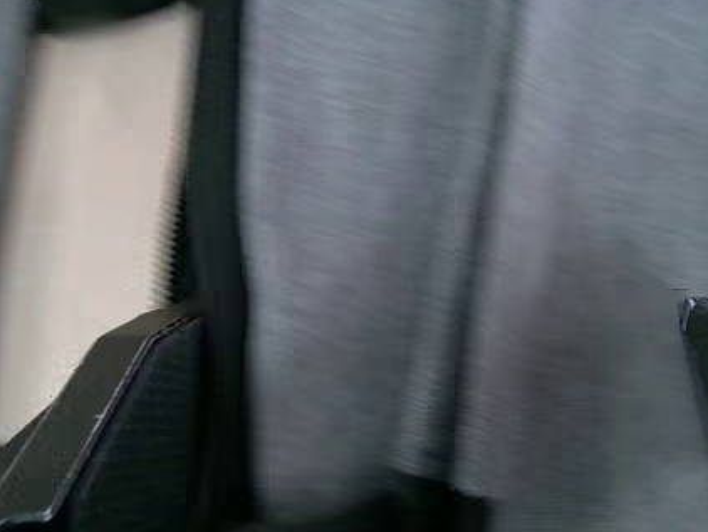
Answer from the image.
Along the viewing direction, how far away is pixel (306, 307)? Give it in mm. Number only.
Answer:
96
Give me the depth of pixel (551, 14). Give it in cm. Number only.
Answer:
10.8
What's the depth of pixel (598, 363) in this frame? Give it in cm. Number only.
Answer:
9.6
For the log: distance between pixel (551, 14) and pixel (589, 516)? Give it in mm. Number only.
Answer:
80
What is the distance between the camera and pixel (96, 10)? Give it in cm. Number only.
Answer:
13.6
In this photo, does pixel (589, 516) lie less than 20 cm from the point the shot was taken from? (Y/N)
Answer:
Y
